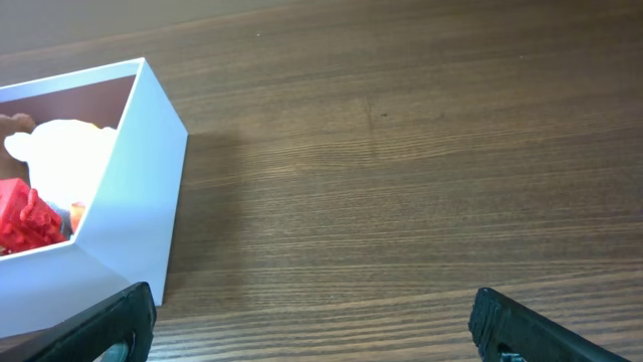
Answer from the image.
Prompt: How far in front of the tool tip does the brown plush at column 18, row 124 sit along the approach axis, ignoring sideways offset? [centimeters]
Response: Still 20.3 centimeters.

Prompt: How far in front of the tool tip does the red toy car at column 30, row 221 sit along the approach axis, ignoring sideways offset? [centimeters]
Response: Still 9.5 centimeters.

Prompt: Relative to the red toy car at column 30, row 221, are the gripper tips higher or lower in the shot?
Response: In the shot, the gripper tips appear lower than the red toy car at column 30, row 221.

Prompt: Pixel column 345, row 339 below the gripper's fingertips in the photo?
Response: Yes.

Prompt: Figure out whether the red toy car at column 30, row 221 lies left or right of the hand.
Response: Left.

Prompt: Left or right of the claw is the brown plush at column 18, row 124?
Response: Hmm, left.

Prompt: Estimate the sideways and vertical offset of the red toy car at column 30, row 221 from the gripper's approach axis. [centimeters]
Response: The gripper should go 17.6 centimeters left and 3.4 centimeters down.

